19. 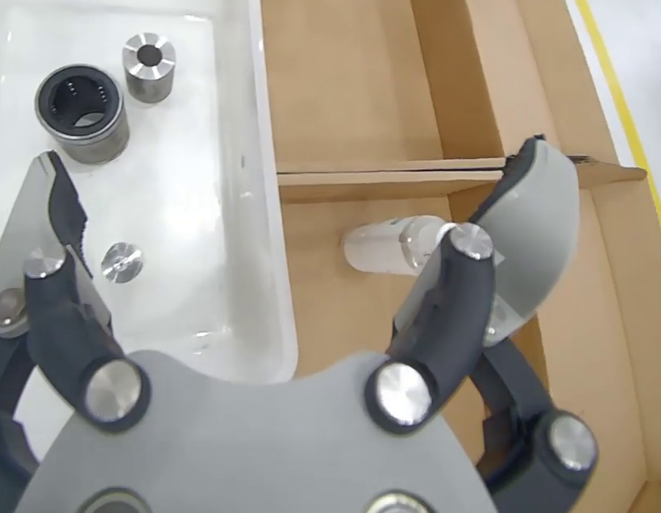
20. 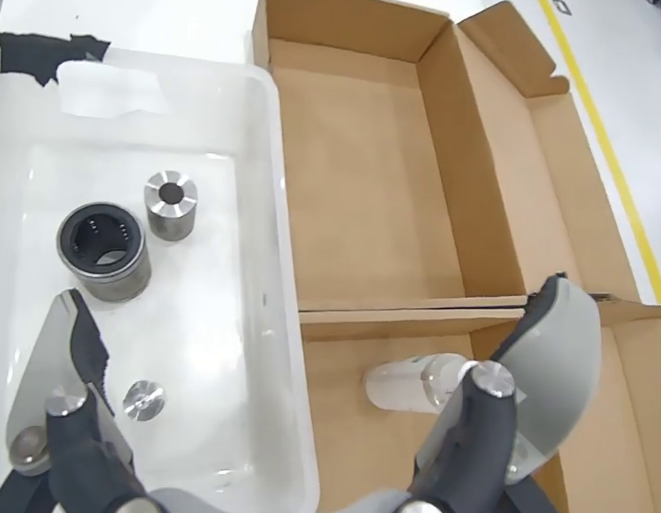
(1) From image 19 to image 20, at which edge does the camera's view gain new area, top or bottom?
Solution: Top.
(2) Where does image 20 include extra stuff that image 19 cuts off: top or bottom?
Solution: Top.
